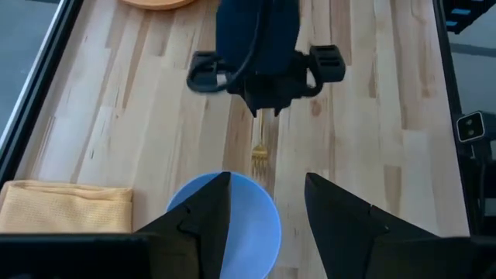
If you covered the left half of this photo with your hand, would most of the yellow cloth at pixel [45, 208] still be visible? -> No
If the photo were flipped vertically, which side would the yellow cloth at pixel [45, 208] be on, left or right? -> Left
